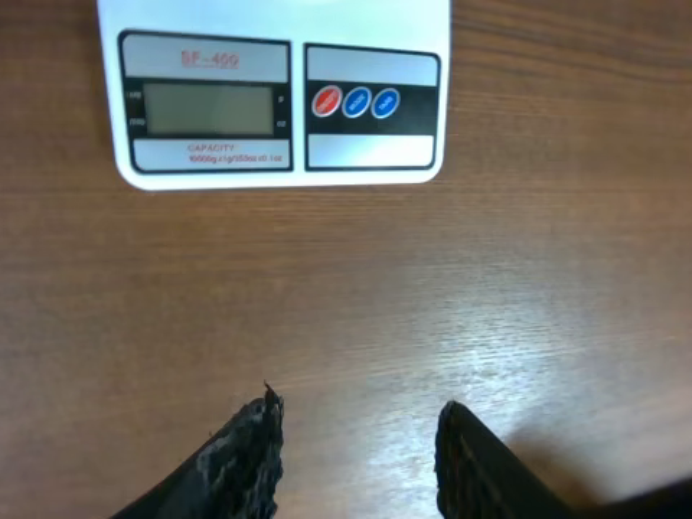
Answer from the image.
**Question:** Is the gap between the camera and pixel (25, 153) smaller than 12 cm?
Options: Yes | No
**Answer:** No

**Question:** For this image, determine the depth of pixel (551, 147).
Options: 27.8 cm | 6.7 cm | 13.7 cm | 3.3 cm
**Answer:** 27.8 cm

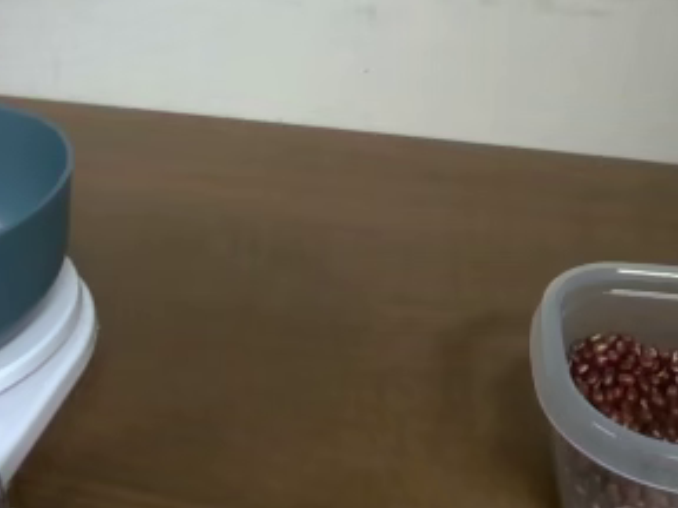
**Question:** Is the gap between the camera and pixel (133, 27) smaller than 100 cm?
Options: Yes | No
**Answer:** Yes

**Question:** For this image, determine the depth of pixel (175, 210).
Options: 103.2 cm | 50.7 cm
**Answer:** 50.7 cm

